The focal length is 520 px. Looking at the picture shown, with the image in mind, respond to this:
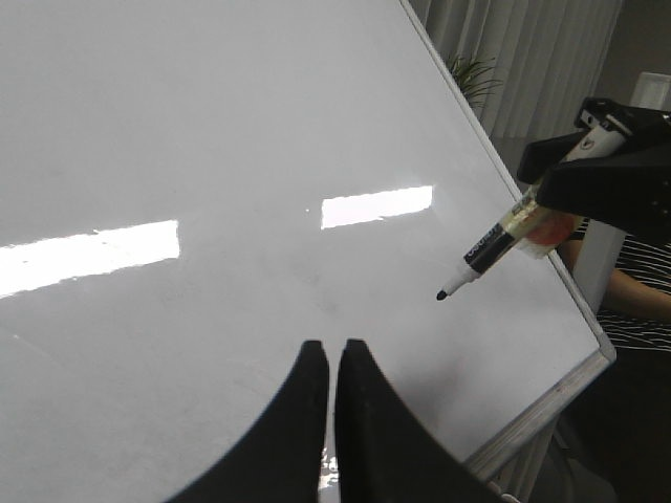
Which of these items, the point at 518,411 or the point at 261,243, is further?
the point at 518,411

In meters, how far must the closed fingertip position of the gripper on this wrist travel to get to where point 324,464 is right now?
0.03

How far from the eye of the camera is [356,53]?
532 millimetres

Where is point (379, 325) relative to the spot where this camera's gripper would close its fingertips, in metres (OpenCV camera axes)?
(0.031, 0.035, 0.256)

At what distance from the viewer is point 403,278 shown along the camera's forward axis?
41.3 cm

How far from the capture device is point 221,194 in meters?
0.34

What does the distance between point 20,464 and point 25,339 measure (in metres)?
0.05

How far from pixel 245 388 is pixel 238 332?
0.03m

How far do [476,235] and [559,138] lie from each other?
24.5 centimetres

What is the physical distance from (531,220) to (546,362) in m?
0.27

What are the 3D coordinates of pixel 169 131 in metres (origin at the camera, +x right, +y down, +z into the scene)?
(-0.107, -0.064, 0.333)

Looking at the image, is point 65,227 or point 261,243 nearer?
point 65,227

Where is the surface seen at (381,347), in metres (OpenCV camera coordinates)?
(0.032, 0.082, 0.363)

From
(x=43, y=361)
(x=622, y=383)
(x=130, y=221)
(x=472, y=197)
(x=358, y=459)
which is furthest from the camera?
(x=622, y=383)

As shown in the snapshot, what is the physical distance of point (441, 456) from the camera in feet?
0.23

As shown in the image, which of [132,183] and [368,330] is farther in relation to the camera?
[368,330]

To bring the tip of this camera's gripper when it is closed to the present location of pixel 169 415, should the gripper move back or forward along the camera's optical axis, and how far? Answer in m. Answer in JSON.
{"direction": "forward", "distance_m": 0.141}

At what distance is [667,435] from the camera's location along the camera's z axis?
3.126ft

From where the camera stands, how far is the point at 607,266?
0.58 meters

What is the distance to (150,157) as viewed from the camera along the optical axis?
1.038 ft

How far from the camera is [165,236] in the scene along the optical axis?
299mm

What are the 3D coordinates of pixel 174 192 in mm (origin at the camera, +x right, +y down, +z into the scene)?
(-99, -23, 316)

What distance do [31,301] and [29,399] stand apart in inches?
1.76

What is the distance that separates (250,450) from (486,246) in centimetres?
23.0

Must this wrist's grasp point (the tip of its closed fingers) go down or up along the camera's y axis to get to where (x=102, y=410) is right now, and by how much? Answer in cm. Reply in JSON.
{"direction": "down", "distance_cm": 5.0}

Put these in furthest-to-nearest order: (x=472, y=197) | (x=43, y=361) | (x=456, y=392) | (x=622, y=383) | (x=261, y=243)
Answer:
(x=622, y=383), (x=472, y=197), (x=456, y=392), (x=261, y=243), (x=43, y=361)

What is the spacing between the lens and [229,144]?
1.183 feet
